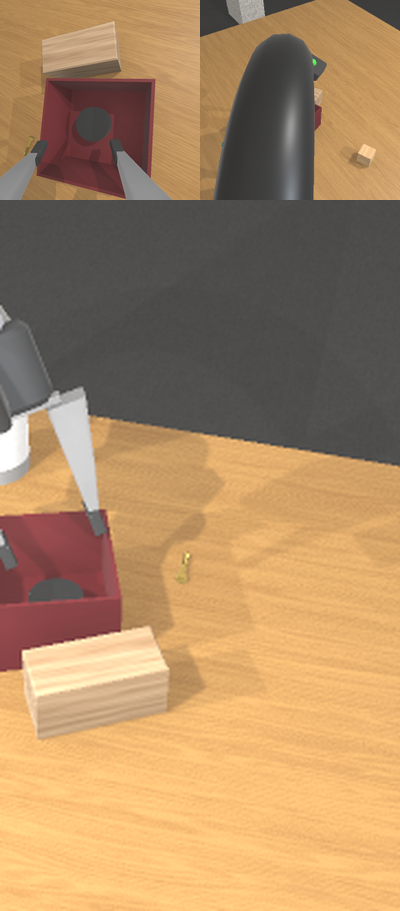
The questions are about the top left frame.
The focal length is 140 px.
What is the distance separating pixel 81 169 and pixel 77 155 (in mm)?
38

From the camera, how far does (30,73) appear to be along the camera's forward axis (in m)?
0.230

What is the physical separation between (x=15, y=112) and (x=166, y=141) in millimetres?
232

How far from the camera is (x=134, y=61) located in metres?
0.192

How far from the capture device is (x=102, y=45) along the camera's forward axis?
0.506ft

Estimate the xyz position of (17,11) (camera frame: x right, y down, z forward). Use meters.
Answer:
(-0.152, -0.164, 0.248)

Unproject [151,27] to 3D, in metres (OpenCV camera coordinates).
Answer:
(0.068, -0.095, 0.191)

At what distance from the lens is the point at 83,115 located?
17.4 centimetres

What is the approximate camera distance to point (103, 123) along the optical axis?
0.548 feet

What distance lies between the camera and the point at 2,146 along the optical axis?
230 millimetres

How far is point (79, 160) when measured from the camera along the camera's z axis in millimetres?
187

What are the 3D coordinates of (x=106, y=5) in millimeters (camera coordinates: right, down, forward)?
(8, -140, 209)

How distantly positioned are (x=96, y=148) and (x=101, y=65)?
0.359ft

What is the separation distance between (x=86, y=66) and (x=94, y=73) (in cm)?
3.4

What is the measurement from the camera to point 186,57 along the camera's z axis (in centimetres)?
17.9

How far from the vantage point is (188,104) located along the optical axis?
174 mm

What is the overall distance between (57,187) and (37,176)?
0.037 m
